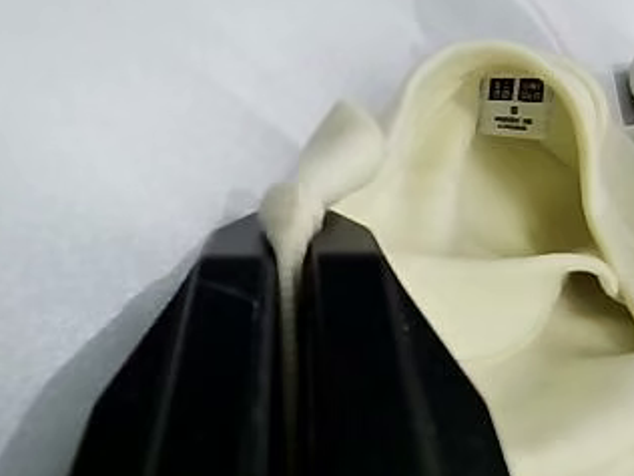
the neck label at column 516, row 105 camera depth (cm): 12.7
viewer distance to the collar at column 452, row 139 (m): 0.126
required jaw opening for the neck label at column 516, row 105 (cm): 1.4
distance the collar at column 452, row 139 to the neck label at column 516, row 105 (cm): 1.6
